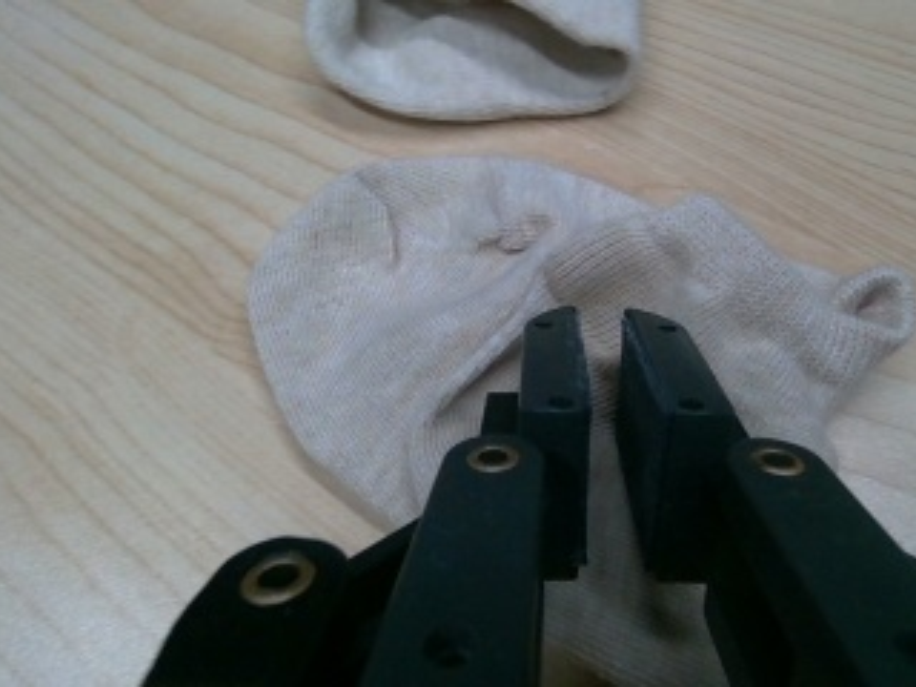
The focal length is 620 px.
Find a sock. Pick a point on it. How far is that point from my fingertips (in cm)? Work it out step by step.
Where the fingertips would meet: pixel (597, 379), depth ~ 11.2 cm
Sock: pixel (468, 61), depth ~ 15.3 cm
Forward = object depth - fingertip depth = 15.3 - 11.2 = 4.1 cm
Right of the fingertips ~ -2.9 cm
Down from the fingertips ~ -7.6 cm
Distance = sqrt(forward**2 + right**2 + down**2) = sqrt(4.1**2 + (-2.9)**2 + (-7.6)**2) = 9.1 cm
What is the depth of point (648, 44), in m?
0.164
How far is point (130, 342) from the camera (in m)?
0.122
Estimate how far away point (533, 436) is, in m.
0.074
